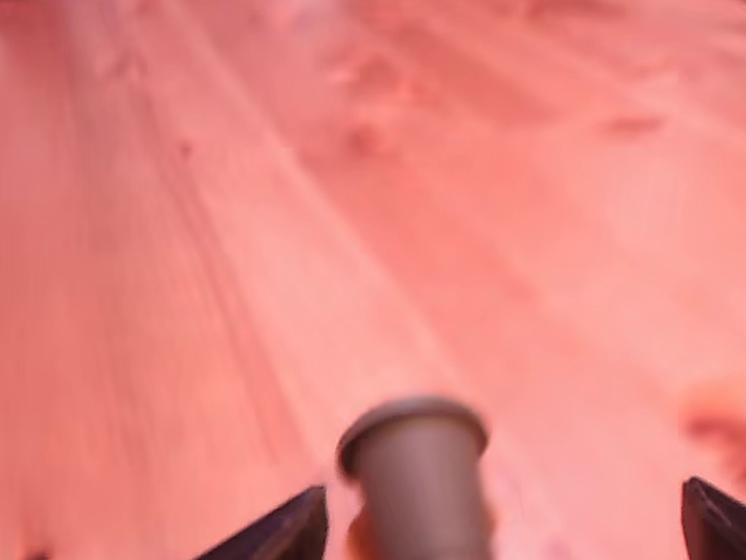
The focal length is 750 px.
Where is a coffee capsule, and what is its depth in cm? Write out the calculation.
Position in the image: (416, 501)
Edge pixels: (364, 505), (485, 500)
Size in the image = sqrt((485 - 364)**2 + (505 - 500)**2) = 121 px
Real size ~ 2.7 cm
Distance from the camera = focal length * real size / size in the image = 750 * 2.7 / 121 = 16.7 cm
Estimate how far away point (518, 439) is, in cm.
20.3
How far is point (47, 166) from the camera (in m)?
0.358
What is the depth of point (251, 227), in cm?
30.3
